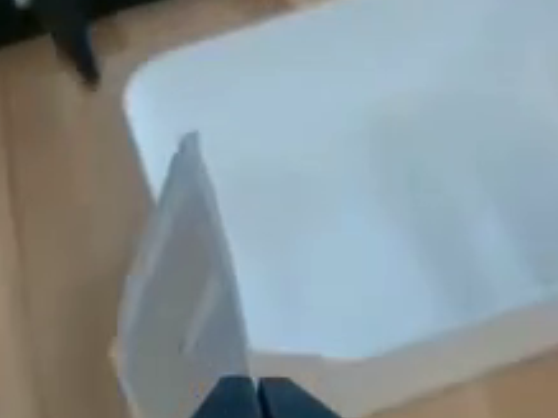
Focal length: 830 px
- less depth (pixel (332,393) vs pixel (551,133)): pixel (332,393)
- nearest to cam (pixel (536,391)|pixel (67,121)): pixel (536,391)
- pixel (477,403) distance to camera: 0.309m
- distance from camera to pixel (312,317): 0.334m
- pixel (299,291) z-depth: 0.341m
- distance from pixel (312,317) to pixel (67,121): 0.174m
